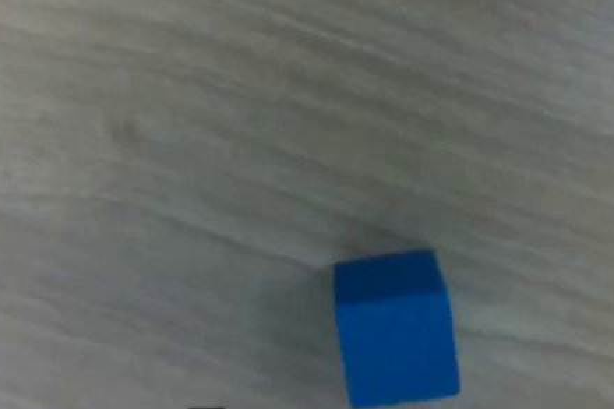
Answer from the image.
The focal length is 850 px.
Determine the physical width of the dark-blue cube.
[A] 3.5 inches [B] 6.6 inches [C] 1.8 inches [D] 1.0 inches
D
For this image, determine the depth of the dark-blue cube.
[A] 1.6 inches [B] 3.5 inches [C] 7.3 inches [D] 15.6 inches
C
